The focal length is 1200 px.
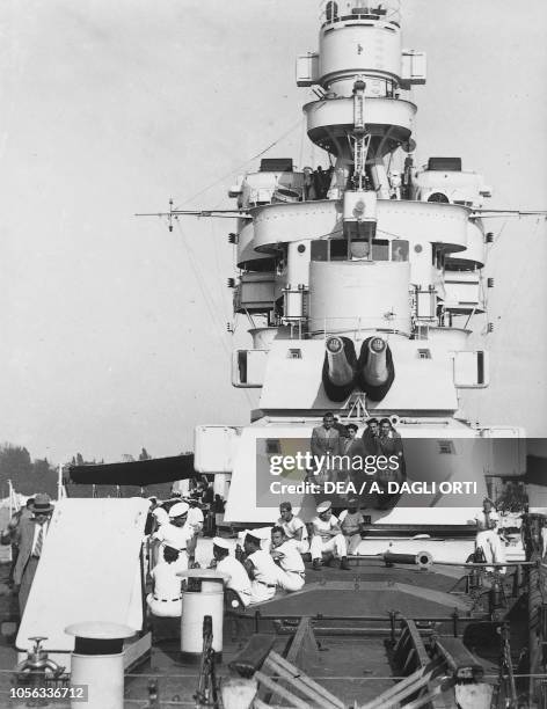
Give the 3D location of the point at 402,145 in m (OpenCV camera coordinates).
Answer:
(1.98, -3.21, 18.39)

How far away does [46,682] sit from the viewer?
6801 mm

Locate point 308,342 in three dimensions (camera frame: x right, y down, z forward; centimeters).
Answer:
(40, -14, 1373)

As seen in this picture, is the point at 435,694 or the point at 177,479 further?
the point at 177,479

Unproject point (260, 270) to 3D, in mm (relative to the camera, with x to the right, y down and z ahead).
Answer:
(-218, -1372, 19578)

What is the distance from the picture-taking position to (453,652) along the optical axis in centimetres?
574

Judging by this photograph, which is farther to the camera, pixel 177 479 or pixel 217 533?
pixel 177 479

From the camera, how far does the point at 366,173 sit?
18297 mm

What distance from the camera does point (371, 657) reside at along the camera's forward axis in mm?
7371

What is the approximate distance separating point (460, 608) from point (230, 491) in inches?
163

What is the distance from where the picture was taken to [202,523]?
13055 millimetres

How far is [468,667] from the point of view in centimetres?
530

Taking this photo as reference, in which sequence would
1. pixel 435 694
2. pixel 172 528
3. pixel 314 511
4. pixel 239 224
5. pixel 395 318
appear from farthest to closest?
pixel 239 224
pixel 395 318
pixel 314 511
pixel 172 528
pixel 435 694

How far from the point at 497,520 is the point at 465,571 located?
0.92 metres

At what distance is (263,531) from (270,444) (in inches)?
74.6

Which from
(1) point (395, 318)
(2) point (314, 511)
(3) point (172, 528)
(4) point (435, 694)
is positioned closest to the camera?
(4) point (435, 694)

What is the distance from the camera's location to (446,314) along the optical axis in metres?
20.2

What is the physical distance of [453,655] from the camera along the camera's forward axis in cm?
566

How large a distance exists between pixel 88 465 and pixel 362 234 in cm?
1080

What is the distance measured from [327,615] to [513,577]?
2572 millimetres

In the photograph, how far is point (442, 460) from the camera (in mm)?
12430

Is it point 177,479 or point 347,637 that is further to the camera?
point 177,479

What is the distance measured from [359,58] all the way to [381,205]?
2553mm
